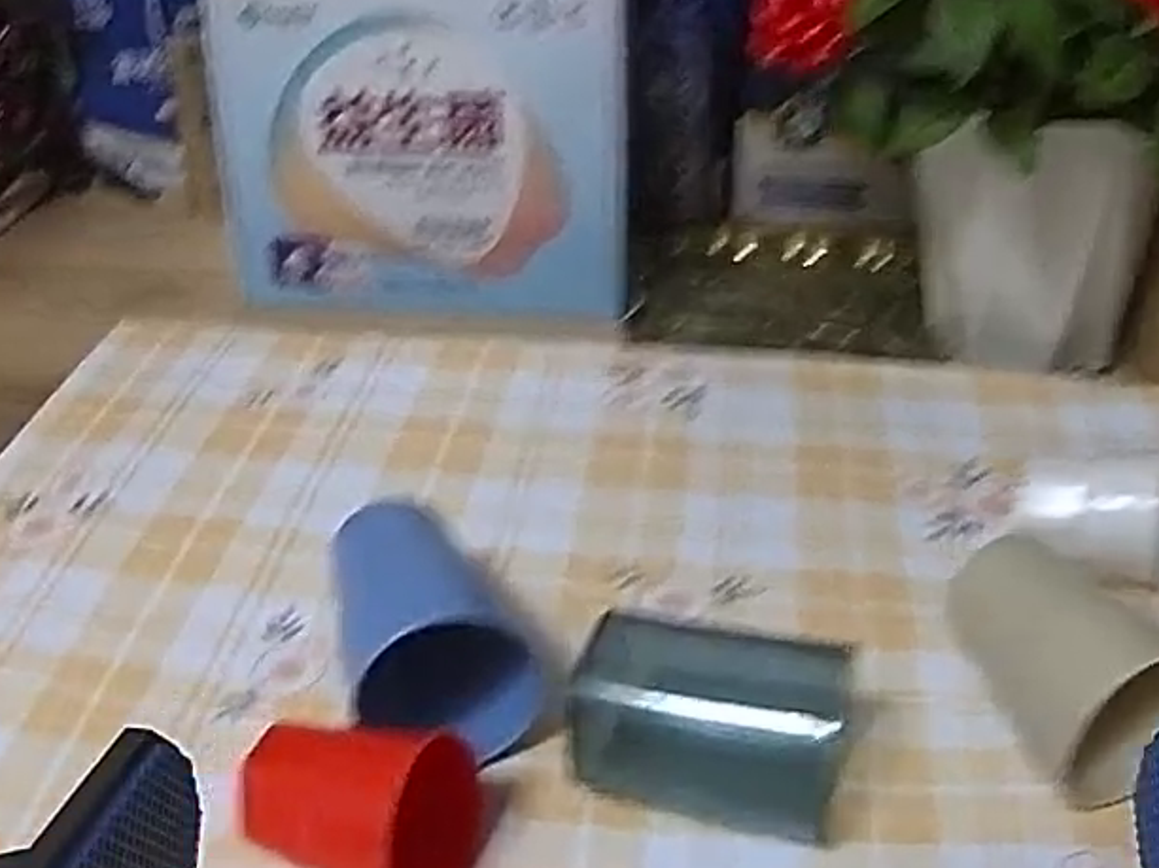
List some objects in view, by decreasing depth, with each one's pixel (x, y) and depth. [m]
1. blue cup: [430, 643], 0.440 m
2. dark teal transparent cup: [753, 734], 0.370 m

